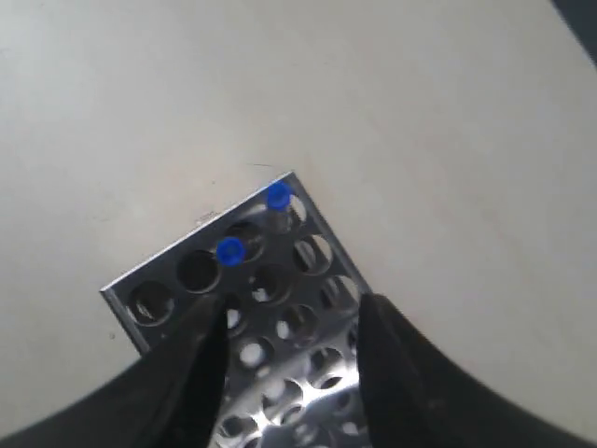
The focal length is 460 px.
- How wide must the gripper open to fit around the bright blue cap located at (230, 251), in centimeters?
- 1.2 cm, roughly.
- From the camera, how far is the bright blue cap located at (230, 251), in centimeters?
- Estimated at 19.4 cm.
